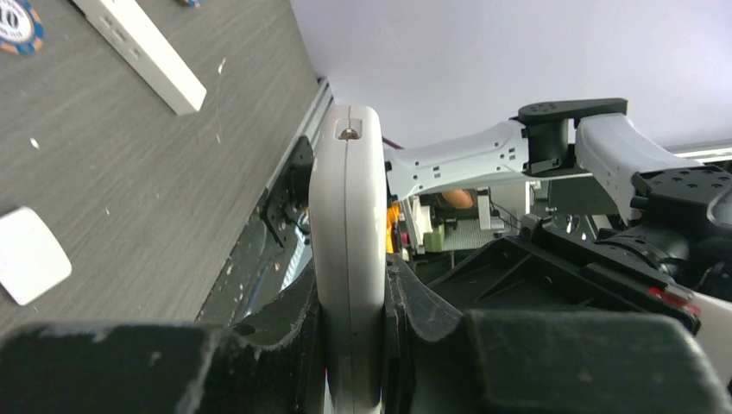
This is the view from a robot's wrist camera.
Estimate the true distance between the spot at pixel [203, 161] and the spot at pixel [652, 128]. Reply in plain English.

Around 33.0 inches.

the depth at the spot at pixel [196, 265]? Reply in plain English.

Estimated at 13.9 inches.

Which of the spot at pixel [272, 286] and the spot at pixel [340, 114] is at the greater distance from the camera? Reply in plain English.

The spot at pixel [272, 286], it's more distant.

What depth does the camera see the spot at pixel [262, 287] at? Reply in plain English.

Approximately 17.9 inches.

